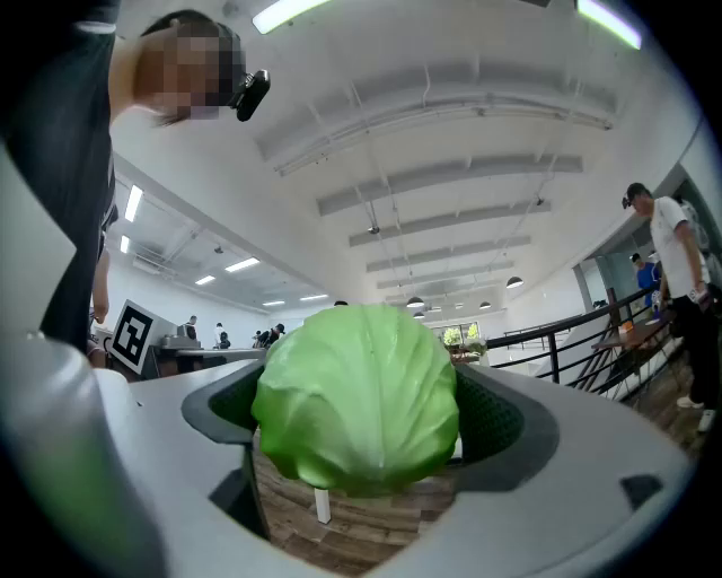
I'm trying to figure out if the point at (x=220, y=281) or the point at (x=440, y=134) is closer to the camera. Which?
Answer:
the point at (x=440, y=134)
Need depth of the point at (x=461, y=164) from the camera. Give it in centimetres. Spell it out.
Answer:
two hundred twenty-six centimetres
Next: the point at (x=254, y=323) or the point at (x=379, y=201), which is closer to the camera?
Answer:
the point at (x=379, y=201)
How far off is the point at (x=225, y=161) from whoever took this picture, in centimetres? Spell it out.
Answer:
one hundred thirty-one centimetres
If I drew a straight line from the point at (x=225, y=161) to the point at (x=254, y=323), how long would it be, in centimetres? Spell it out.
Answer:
seven hundred thirty-three centimetres
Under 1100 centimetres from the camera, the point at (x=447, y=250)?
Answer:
yep
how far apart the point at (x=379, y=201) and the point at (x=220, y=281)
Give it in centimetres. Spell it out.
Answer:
six hundred forty-eight centimetres
